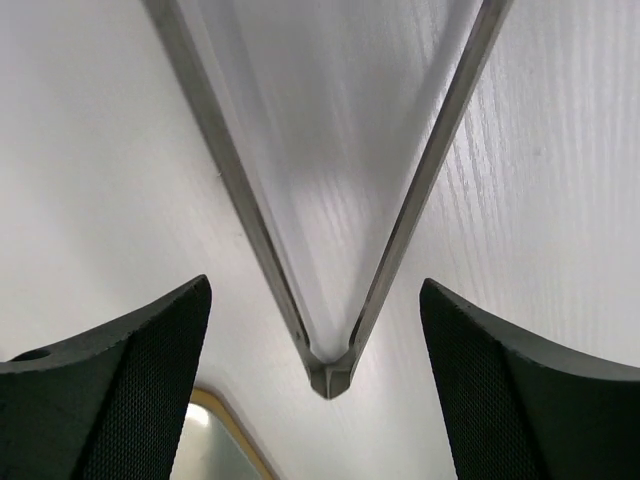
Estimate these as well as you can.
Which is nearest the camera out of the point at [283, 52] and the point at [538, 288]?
The point at [283, 52]
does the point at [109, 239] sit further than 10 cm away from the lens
Yes
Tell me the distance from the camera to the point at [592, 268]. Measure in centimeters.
About 19 cm
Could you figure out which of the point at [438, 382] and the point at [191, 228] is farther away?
The point at [191, 228]
